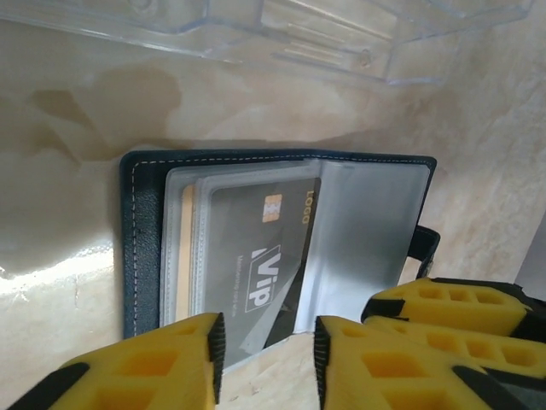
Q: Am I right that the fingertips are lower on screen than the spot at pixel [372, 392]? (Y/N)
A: N
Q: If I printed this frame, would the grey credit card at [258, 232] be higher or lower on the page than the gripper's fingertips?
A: Higher
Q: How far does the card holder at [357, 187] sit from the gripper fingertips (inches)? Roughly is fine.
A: Roughly 3 in
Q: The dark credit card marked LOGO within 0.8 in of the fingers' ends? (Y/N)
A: N
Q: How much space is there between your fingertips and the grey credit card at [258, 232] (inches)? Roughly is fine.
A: Roughly 2 in
